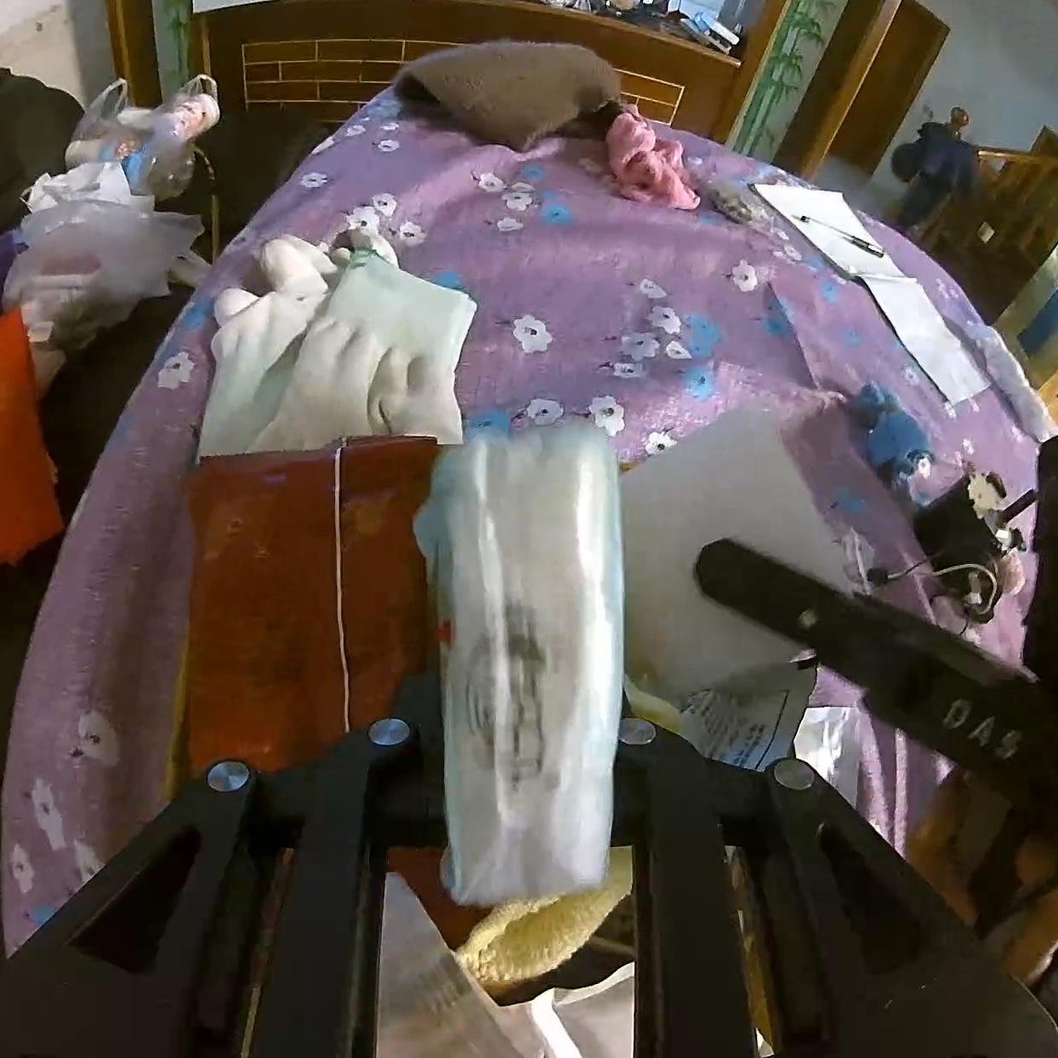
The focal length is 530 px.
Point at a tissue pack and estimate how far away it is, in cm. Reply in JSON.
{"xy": [529, 633], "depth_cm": 6.6}
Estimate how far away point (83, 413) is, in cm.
53.0
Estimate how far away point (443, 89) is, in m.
0.340
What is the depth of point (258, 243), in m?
0.249
